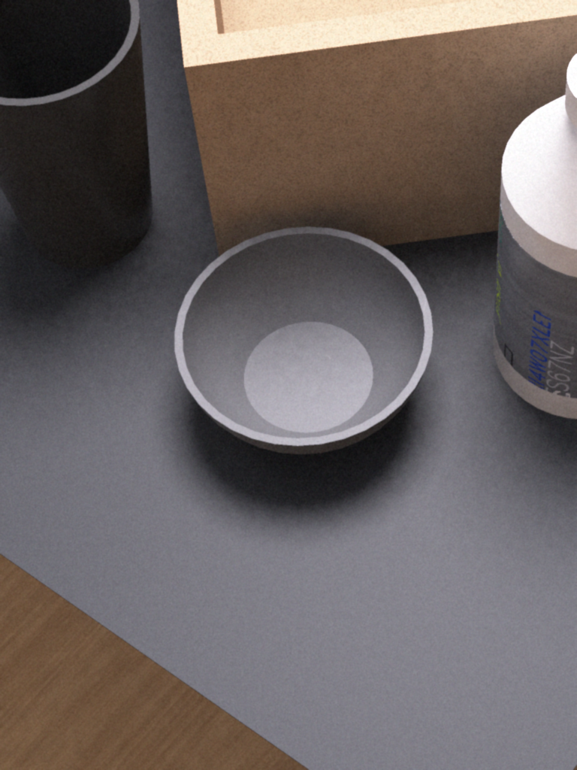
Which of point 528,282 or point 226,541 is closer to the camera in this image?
point 528,282

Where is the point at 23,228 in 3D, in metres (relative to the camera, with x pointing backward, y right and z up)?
(-0.699, -0.106, 0.063)

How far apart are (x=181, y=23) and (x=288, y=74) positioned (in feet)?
0.136

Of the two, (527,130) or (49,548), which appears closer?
(527,130)

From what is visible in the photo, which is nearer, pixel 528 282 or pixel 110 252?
pixel 528 282

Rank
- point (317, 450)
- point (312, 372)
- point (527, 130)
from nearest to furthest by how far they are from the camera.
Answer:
point (527, 130), point (317, 450), point (312, 372)

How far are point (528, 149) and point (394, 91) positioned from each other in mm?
71

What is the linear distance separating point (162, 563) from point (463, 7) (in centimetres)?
22.4

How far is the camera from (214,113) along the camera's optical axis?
621 mm

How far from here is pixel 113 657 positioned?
4.233 ft

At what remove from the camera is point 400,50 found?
0.604m

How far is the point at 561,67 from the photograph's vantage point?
2.037ft

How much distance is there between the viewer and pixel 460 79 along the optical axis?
620mm

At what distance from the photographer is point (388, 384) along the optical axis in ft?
2.156

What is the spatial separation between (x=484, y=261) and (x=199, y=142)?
131mm

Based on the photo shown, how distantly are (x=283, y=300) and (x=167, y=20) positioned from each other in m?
0.166

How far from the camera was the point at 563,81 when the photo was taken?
24.71 inches

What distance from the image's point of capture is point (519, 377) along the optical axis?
0.651m

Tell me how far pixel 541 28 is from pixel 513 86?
3.0cm

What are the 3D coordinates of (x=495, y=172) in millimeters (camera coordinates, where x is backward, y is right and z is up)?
(-669, 79, 81)

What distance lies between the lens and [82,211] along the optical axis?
667 mm

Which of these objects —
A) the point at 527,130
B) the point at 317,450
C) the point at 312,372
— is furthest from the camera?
the point at 312,372

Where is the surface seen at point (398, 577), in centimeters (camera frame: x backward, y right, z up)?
(-62.6, 3.9, -6.9)
